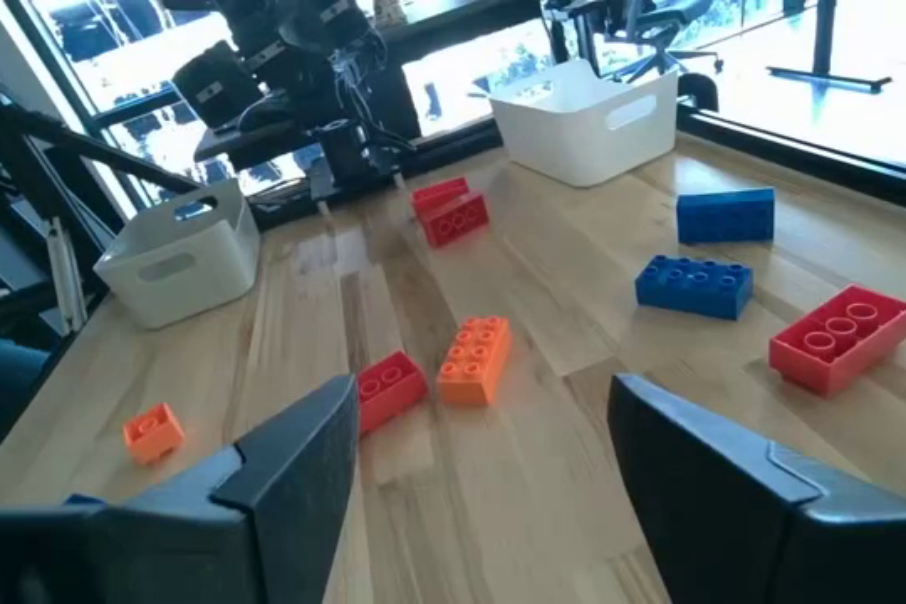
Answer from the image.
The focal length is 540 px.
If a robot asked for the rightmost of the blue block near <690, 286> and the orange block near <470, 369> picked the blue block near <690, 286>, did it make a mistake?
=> no
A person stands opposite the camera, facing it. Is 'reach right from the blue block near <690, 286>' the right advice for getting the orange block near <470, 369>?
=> yes
